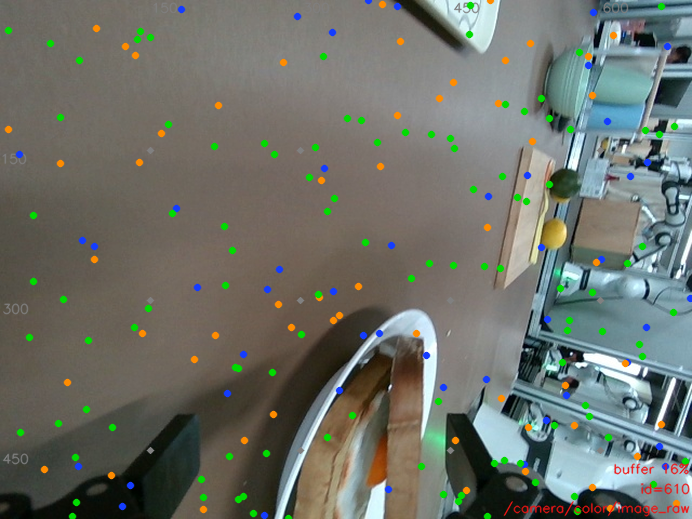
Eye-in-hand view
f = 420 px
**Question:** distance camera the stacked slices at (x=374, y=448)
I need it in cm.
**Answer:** 26.5 centimetres

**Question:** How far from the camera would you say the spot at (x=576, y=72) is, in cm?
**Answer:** 67.9 centimetres

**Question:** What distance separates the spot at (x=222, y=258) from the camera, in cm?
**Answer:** 17.2 centimetres

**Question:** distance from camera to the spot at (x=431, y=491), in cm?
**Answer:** 65.9 centimetres

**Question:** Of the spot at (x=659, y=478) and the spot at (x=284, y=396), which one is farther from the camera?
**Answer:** the spot at (x=659, y=478)

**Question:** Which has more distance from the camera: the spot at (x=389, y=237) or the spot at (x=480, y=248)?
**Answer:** the spot at (x=480, y=248)

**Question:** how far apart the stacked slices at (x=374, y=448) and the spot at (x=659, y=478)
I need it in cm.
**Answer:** 71.9 centimetres

